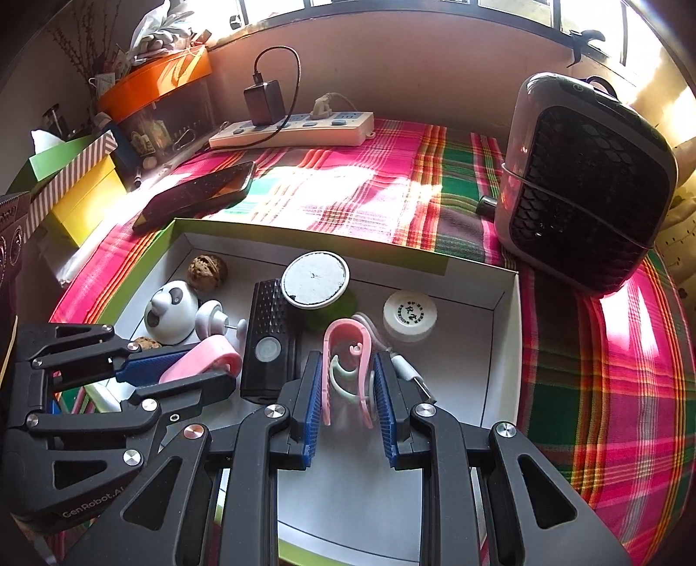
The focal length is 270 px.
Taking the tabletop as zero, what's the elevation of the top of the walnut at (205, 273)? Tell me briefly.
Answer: Its top is 25 mm up.
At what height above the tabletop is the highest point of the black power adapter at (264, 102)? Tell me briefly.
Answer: Its top is 94 mm up.
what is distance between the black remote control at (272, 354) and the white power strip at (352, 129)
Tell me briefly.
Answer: About 270 mm.
